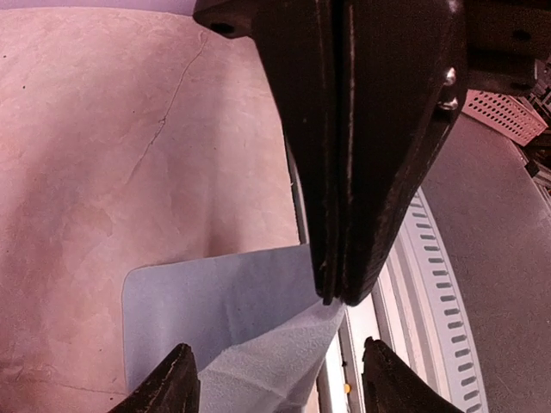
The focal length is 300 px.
Prompt: farther from camera: point x=168, y=158 or point x=329, y=310? Reply in plain English.
Response: Of the pair point x=168, y=158 and point x=329, y=310, the one farther out is point x=168, y=158.

Prompt: Does point x=287, y=28 sit beyond the 3 cm mark from the camera? Yes or no?
Response: Yes.

Prompt: Please report the distance between the lens and point x=442, y=247. (in cm) Reply in plain English.
Response: Along the camera's viewing axis, point x=442, y=247 is 22.7 cm out.

Prompt: Work out how far point x=329, y=310 is from point x=364, y=292. (in cm) Reply in plain English.
Response: The straight-line distance between point x=329, y=310 and point x=364, y=292 is 1.3 cm.

